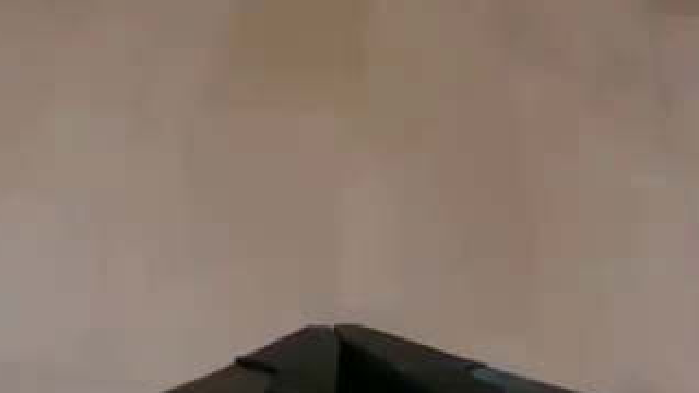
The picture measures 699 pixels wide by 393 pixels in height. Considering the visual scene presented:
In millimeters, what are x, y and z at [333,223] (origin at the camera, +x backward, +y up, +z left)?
(-201, -8, 5)

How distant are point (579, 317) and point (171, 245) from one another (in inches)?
4.38

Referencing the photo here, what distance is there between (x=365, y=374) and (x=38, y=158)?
156mm

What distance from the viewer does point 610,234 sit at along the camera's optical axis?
0.695 ft

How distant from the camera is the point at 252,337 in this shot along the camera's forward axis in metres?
0.18

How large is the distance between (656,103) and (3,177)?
209 millimetres

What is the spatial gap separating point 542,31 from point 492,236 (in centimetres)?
9.4

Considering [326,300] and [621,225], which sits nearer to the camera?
[326,300]

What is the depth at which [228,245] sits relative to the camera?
192mm

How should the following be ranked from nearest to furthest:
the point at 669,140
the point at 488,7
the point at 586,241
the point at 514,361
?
the point at 514,361 → the point at 586,241 → the point at 669,140 → the point at 488,7

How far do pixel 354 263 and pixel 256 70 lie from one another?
0.08 metres

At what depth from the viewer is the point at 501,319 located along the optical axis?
0.19 metres

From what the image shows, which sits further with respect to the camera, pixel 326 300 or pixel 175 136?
pixel 175 136

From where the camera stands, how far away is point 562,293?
0.20m

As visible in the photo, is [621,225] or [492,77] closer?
[621,225]

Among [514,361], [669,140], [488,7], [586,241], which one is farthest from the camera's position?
[488,7]

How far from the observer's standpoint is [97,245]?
18.7 cm

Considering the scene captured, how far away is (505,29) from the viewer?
26.1cm

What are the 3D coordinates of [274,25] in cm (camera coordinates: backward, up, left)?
(-24.8, 5.9, 2.7)

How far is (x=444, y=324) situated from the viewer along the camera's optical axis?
187 millimetres

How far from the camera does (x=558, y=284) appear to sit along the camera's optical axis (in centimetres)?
19.9

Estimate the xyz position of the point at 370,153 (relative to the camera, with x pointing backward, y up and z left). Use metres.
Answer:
(-0.218, 0.013, -0.006)

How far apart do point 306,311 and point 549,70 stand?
12.6cm
